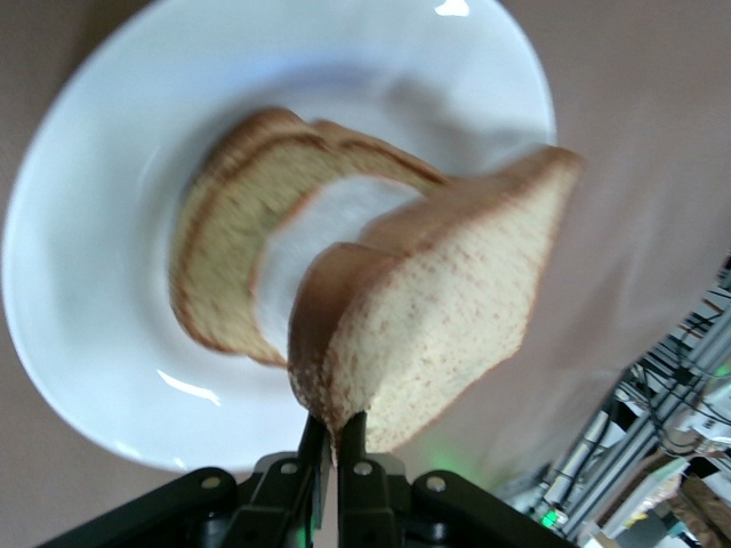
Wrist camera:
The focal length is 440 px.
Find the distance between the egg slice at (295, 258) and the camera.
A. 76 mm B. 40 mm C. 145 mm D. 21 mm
C. 145 mm
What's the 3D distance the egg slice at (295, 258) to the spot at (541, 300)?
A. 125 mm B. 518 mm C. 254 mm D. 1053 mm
C. 254 mm
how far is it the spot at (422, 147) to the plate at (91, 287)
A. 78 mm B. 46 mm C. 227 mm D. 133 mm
D. 133 mm
